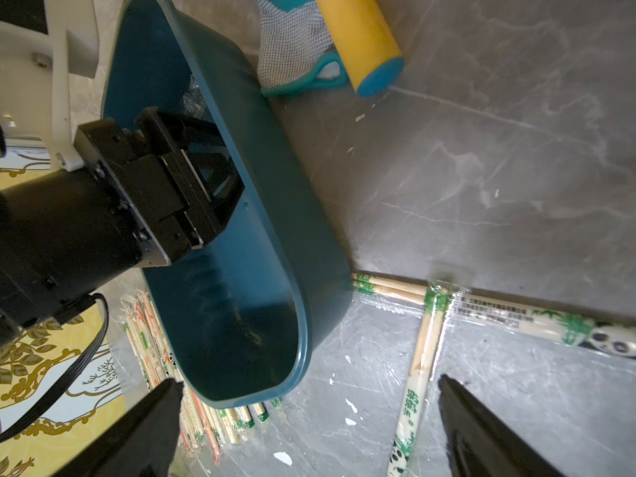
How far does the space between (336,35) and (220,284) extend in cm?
20.8

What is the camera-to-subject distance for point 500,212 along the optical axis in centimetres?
13.0

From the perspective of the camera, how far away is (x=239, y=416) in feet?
0.94

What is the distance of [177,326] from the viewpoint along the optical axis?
22.4 cm

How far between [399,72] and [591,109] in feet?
0.25

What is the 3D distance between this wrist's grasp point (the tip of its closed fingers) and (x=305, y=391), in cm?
14.6

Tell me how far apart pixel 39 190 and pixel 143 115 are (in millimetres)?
48

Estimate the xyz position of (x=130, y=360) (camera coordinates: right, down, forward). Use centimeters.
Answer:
(-36.3, 22.0, 49.1)

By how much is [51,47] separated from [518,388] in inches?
10.28

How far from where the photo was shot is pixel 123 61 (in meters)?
0.18

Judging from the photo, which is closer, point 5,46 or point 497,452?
point 497,452

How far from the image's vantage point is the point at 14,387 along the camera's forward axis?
18.86 inches

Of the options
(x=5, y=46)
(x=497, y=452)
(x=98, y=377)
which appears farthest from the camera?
(x=98, y=377)

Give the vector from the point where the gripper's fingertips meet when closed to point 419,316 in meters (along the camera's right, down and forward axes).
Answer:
(0.064, -0.009, 0.063)

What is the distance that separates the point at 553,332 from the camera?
0.415 feet

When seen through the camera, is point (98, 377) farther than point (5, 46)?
Yes

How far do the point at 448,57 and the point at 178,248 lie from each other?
0.15 meters

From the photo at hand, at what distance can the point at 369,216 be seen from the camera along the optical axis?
0.16 meters

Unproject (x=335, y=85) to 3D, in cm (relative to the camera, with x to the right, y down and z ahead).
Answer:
(1.0, -8.5, 16.1)

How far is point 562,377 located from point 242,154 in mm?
172

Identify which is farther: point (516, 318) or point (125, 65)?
point (125, 65)

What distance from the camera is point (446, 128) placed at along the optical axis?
136mm

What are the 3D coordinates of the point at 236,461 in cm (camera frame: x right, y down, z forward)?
(-9.8, 24.8, 31.2)

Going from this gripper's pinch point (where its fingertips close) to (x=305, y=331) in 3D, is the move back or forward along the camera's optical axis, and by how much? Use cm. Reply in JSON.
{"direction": "forward", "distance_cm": 2.9}

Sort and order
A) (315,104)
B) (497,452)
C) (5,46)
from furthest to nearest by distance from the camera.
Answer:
(315,104), (5,46), (497,452)

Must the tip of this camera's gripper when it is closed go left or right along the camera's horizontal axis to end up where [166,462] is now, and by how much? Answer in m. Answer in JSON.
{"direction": "left", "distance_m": 0.043}

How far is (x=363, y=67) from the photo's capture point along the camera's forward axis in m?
0.13
